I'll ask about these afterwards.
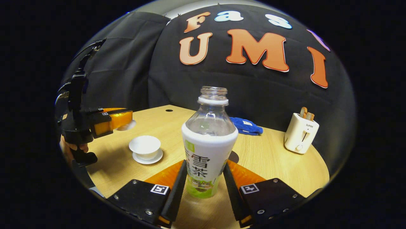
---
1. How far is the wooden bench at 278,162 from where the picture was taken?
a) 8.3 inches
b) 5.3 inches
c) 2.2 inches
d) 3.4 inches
a) 8.3 inches
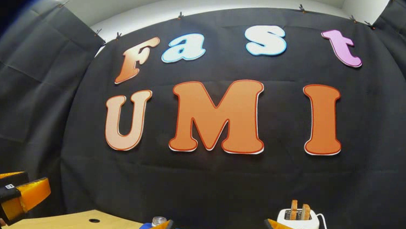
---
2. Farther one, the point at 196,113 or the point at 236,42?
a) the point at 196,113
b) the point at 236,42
b) the point at 236,42
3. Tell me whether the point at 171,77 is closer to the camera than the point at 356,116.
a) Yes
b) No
b) No
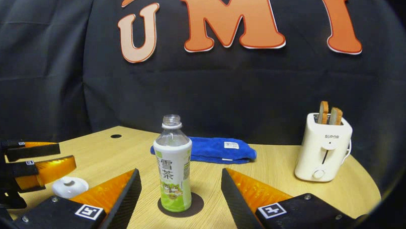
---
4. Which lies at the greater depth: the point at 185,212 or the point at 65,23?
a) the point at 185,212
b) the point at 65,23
b) the point at 65,23
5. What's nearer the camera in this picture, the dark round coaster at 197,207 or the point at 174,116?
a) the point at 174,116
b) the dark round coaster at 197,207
a) the point at 174,116
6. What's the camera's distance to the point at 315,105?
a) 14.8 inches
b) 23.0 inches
a) 14.8 inches
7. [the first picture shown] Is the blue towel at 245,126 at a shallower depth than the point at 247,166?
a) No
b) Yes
a) No
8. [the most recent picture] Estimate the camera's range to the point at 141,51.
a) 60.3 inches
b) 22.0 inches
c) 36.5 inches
b) 22.0 inches
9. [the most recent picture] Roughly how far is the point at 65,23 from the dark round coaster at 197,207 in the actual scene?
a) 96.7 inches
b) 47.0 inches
b) 47.0 inches
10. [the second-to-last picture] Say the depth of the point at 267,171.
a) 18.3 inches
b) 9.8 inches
a) 18.3 inches
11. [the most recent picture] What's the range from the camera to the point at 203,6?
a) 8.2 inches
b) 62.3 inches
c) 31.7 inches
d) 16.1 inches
d) 16.1 inches
